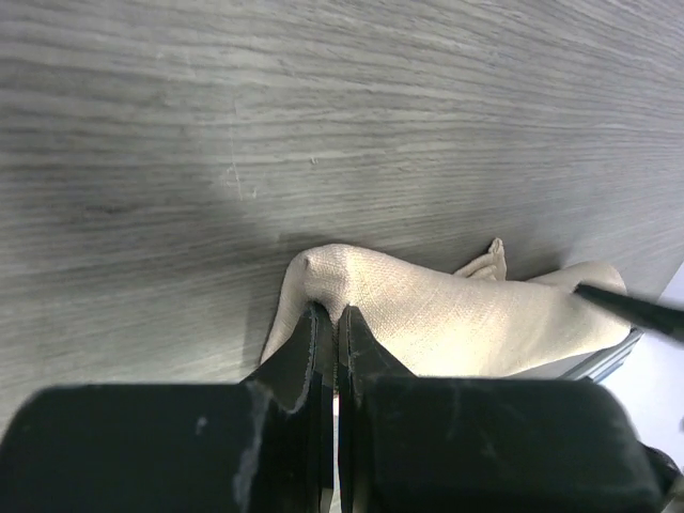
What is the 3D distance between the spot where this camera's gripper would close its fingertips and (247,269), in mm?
35

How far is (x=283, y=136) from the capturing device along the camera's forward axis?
11.7 cm

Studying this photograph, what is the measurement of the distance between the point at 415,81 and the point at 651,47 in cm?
17.4

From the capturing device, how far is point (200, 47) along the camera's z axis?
9.3 centimetres

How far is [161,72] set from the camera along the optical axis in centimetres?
9.1

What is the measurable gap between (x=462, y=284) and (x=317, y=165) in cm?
9.1

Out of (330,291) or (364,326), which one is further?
(330,291)

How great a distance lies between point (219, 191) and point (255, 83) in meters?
0.030

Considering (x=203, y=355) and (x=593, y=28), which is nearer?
(x=203, y=355)

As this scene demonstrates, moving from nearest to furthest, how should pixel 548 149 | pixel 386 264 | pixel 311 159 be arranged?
pixel 311 159 → pixel 386 264 → pixel 548 149

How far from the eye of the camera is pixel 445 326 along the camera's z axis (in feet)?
0.565

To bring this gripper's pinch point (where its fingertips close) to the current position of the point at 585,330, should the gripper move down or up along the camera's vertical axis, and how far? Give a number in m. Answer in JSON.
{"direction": "down", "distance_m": 0.023}

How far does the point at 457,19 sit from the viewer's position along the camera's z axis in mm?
134

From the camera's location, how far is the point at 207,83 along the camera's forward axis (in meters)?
0.098

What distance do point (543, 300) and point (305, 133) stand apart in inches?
6.29

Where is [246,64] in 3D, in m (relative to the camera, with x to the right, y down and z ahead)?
(-0.023, -0.047, 0.101)

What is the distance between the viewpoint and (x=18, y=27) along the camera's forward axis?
0.074 m

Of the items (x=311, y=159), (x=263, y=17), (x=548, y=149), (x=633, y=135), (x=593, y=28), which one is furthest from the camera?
(x=633, y=135)

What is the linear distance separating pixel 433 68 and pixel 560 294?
5.92 inches

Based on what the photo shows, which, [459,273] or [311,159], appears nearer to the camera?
[311,159]

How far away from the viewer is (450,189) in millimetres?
177

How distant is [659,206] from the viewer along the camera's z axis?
391mm

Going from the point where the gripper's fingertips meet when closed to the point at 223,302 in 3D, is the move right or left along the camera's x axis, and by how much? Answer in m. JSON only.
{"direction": "left", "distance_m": 0.035}

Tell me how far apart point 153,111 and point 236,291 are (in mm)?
60

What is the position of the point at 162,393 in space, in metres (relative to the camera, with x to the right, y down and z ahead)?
(-0.014, 0.011, 0.033)

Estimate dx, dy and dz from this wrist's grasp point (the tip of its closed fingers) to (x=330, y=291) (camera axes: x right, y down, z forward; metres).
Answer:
(-0.001, -0.007, -0.008)

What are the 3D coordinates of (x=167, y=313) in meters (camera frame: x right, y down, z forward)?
(-0.052, 0.016, 0.123)
